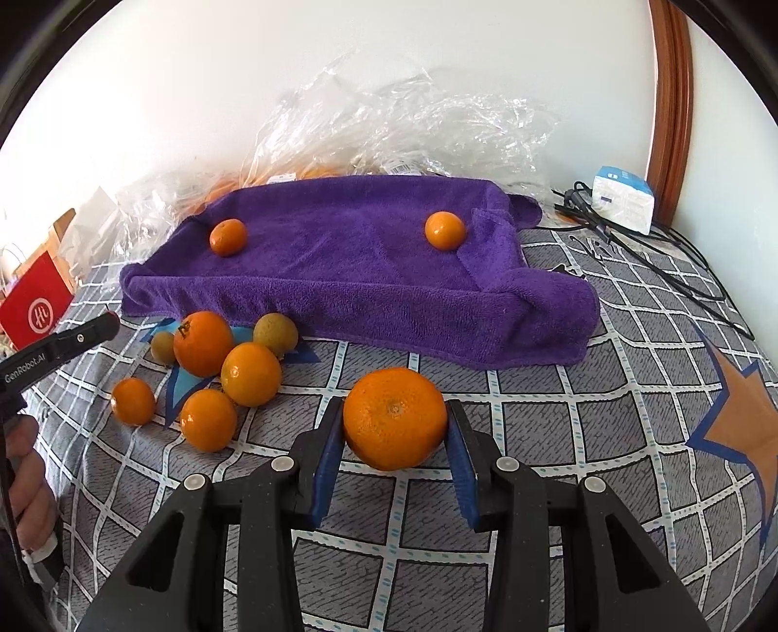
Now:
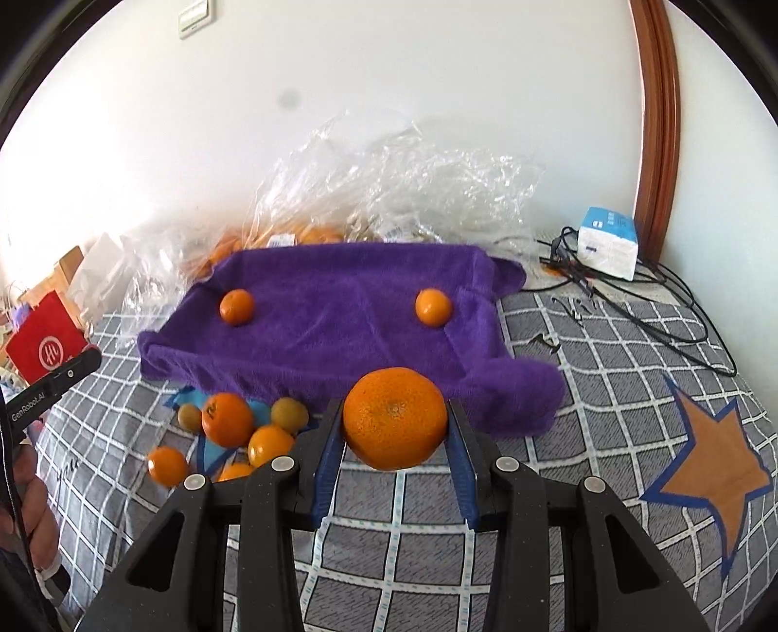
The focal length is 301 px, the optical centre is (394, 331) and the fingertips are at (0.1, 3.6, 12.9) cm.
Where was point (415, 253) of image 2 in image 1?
[424, 186]
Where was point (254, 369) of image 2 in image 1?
[237, 282]
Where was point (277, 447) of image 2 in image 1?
[255, 365]
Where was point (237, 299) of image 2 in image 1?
[228, 228]
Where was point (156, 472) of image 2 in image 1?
[118, 408]
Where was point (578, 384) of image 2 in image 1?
[609, 314]
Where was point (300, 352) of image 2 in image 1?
[294, 275]
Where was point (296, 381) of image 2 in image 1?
[286, 292]
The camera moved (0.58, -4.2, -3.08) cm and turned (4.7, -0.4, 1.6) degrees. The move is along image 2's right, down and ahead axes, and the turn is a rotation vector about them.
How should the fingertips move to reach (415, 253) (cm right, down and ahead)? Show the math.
In image 1: (424, 186)
Lens distortion: too large to triangulate
Depth by eye ≈ 33.4 cm
Right of the camera ≈ 2.4 cm
Down from the camera ≈ -9.0 cm
Offset = (right, down, depth) - fingertips = (2.4, -9.0, 33.4) - (0.1, 3.6, 12.9) = (2.3, -12.6, 20.5) cm
Between the fingers? no
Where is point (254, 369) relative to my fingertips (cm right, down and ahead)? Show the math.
In image 1: (237, 282)
Lens distortion: too large to triangulate
Depth by eye ≈ 20.5 cm
Right of the camera ≈ -10.5 cm
Down from the camera ≈ 2.8 cm
Offset = (right, down, depth) - fingertips = (-10.5, 2.8, 20.5) - (0.1, 3.6, 12.9) = (-10.6, -0.8, 7.6) cm
Between the fingers? no
